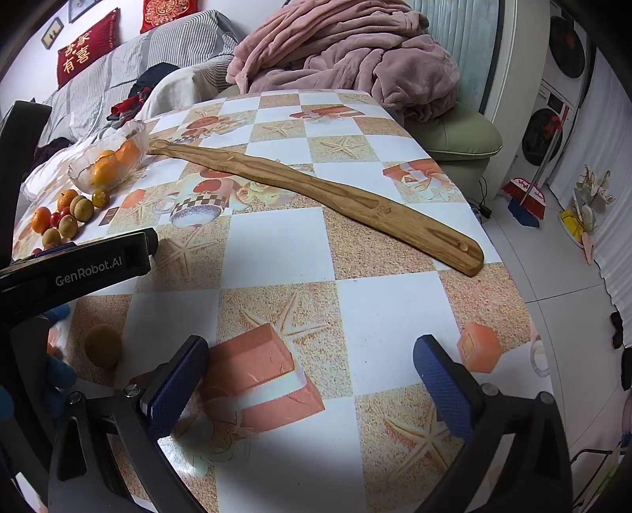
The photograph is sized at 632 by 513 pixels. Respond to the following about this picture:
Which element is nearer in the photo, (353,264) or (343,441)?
(343,441)

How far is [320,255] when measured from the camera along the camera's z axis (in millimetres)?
147

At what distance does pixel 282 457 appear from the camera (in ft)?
0.27

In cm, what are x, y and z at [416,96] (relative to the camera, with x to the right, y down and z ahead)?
(25.4, -41.3, 43.0)

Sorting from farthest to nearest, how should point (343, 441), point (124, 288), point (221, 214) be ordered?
point (221, 214) → point (124, 288) → point (343, 441)

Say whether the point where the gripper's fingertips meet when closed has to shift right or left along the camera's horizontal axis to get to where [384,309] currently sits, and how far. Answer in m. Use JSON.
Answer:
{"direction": "right", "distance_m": 0.039}

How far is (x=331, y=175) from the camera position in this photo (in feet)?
0.65

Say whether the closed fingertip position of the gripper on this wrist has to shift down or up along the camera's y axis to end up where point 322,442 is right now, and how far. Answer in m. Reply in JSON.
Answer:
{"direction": "down", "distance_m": 0.039}

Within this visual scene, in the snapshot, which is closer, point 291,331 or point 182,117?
point 291,331

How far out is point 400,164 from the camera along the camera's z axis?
0.686 ft

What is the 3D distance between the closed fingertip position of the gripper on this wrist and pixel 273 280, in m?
0.04

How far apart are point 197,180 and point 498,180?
1.48 m

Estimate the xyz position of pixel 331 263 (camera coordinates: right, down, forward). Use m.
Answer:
(0.013, -0.004, 0.143)

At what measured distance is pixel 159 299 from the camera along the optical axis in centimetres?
12.8

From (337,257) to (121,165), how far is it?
0.26m

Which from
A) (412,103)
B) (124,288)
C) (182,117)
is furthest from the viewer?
(412,103)

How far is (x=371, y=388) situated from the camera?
0.331ft

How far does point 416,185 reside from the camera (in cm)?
18.9

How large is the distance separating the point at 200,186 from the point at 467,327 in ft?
0.76

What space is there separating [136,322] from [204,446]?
0.276 ft

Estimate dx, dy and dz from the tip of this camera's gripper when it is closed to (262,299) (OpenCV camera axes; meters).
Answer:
(-0.027, -0.020, 0.000)

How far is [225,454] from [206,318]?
7.2 cm

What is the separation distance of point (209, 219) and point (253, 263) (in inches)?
2.28

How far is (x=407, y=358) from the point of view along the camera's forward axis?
0.11m

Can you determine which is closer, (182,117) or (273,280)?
(273,280)

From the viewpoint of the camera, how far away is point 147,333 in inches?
4.53

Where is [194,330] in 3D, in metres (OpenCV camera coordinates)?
(-0.063, 0.033, 0.118)
